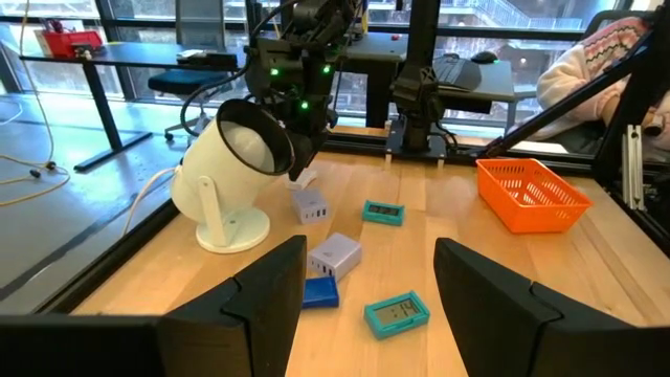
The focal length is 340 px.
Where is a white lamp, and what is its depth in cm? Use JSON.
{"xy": [238, 157], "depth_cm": 37.3}
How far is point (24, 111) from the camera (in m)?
3.429
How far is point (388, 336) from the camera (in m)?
0.347
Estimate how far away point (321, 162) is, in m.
0.702
